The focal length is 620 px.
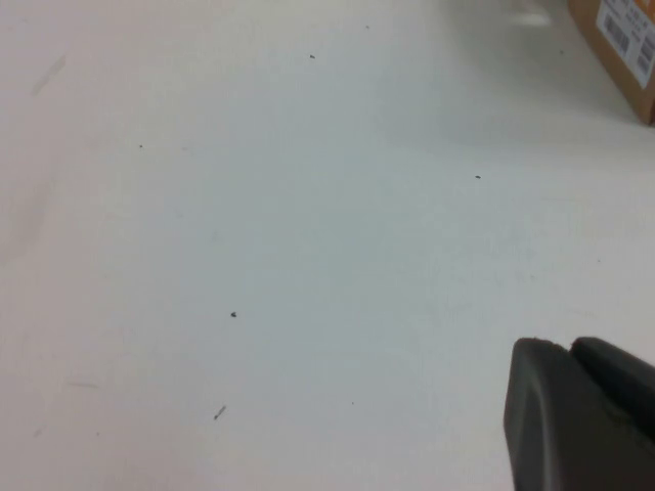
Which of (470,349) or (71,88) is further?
(71,88)

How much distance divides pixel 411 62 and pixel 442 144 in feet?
0.372

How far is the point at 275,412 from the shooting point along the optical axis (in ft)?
0.812

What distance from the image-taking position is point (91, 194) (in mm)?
353

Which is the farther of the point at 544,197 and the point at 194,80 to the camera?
the point at 194,80

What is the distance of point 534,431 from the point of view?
8.9 centimetres

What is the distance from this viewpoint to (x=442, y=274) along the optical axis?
0.305 m

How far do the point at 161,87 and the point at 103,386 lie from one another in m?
0.259

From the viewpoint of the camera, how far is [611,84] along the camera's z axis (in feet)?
1.459

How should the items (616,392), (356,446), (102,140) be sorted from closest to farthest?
1. (616,392)
2. (356,446)
3. (102,140)

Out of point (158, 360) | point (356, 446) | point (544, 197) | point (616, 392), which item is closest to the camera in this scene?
point (616, 392)

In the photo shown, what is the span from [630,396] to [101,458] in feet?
0.657

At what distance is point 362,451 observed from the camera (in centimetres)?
23.5

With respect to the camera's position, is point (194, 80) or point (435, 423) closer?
point (435, 423)

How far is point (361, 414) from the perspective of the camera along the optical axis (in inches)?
9.72

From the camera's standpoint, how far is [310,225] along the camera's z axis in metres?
0.334

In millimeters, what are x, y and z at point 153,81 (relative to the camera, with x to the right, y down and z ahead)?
(-124, -129, 454)

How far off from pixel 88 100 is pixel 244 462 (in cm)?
30.4

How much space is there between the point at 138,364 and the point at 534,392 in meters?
0.207

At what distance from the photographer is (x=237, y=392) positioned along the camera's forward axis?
0.255 meters

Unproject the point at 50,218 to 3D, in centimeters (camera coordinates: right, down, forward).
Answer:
(-14.7, -2.2, 33.8)

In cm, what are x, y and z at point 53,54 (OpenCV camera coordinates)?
(-20.9, -15.9, 48.6)

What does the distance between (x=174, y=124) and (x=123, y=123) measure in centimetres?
3.3
